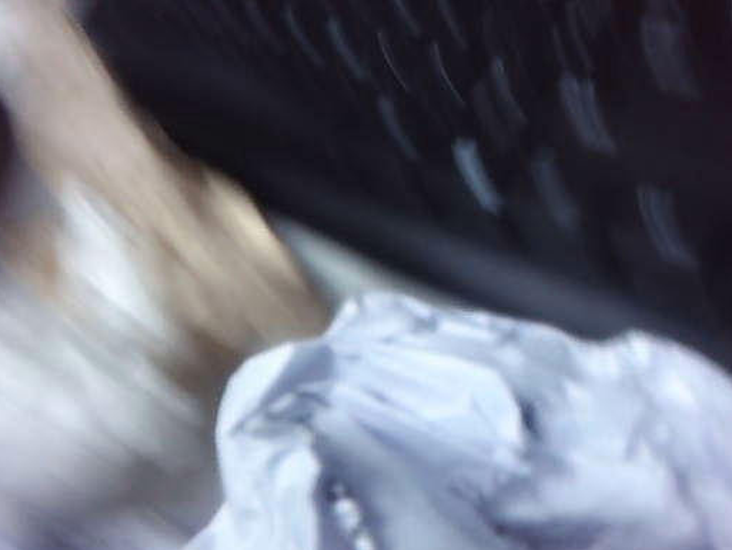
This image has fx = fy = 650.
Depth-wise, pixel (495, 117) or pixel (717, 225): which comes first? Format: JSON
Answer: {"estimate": "pixel (717, 225)"}
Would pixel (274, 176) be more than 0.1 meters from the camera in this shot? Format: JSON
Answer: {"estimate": true}
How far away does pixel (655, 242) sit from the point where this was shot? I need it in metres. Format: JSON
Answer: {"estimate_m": 0.148}
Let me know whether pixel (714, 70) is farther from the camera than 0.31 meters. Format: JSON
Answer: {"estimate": false}
